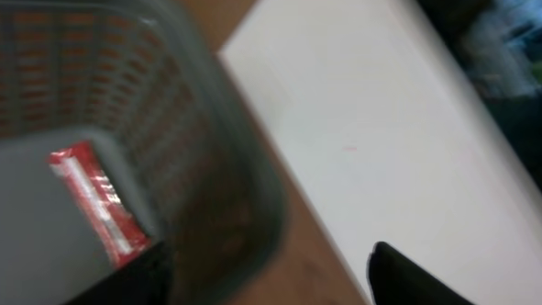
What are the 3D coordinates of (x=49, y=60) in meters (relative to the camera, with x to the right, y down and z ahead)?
(-0.214, -0.089, 0.285)

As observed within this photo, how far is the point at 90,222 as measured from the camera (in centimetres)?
39.0

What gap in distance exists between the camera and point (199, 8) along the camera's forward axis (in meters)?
0.67

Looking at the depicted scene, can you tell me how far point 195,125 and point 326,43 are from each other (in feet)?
1.13

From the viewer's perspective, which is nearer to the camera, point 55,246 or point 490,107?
point 55,246

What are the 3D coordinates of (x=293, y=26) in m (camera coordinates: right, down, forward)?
(0.044, -0.251, 0.591)

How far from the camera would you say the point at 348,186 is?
24.53 inches

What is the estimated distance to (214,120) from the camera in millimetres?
293

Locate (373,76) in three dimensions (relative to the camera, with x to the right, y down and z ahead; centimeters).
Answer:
(17.9, -13.2, 51.7)

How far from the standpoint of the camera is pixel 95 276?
1.214 ft

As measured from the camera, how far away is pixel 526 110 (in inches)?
16.65

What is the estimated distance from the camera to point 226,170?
300 millimetres

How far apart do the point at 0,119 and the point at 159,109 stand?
0.548 ft

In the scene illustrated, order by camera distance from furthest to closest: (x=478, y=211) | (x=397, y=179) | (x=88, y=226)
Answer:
(x=397, y=179)
(x=478, y=211)
(x=88, y=226)

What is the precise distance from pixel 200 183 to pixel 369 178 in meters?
0.37

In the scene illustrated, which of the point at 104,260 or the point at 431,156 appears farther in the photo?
the point at 431,156

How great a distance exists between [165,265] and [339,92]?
0.53 m

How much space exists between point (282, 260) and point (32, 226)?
0.40m

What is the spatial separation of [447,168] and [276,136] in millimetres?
359

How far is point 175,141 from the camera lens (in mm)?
359

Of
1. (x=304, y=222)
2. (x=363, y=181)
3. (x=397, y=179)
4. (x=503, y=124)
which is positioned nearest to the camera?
(x=503, y=124)

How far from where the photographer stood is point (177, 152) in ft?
1.19
